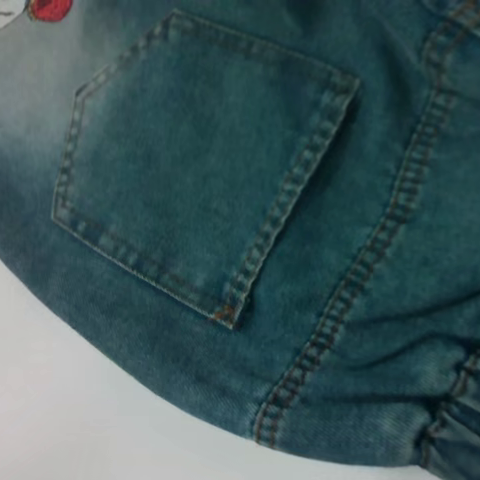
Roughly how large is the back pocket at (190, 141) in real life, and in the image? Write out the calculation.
Physical size ≈ 11.9 cm
Edges: (124, 268), (246, 35)
Apparent size = √((246 − 124)² + (268 − 35)²) = 263 px
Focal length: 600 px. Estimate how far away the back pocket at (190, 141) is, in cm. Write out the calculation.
Distance from the camera = focal length × physical size ÷ apparent size = 600 × 11.9 ÷ 263 = 27.1 cm
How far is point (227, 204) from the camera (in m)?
0.264
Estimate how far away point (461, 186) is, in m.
0.230
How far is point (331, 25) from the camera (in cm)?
25.6
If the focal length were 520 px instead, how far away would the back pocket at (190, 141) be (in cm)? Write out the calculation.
Distance from the camera = focal length × physical size ÷ apparent size = 520 × 11.9 ÷ 263 = 23.5 cm
